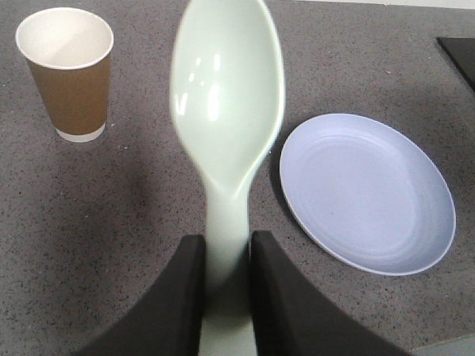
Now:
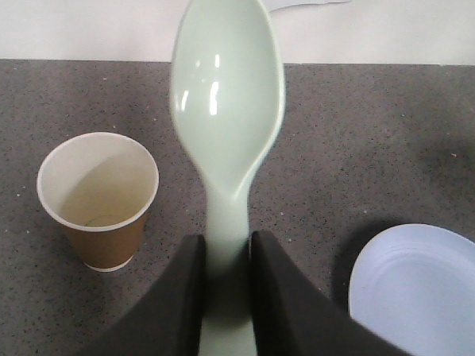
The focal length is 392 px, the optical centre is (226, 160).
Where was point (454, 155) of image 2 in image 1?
[389, 72]
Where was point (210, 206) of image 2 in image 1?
moved
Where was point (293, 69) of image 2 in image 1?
hidden
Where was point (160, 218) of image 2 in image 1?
[125, 108]
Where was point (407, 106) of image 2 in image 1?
[350, 34]
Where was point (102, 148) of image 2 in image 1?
[69, 24]
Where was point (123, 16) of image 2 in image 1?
out of view
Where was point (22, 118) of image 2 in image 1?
[6, 30]
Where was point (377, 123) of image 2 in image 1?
[322, 46]
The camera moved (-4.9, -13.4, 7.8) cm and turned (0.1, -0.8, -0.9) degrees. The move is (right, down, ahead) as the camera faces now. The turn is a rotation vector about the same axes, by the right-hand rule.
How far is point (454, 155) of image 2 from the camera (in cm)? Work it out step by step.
Same point in image 1: (389, 72)
Lens distortion: small
With the camera's turn undone = (389, 72) rotated by (-0.1, 0.8, 0.9) degrees = (397, 75)
Disparity in y = 75 - 155 = -80 px
Pixels from centre = 75 - 160 = -85 px
Depth = (focal length × move down - pixels from centre × move ahead) / disparity = (392 × (-13.4) - (-85) × 7.8) / (-80) = (-5252.8 - (-663)) / (-80) = -4589.8 / (-80) = 57.4 cm
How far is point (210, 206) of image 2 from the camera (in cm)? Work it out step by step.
Same point in image 1: it moved, so can't triangulate
Depth by eye ≈ 11.8 cm
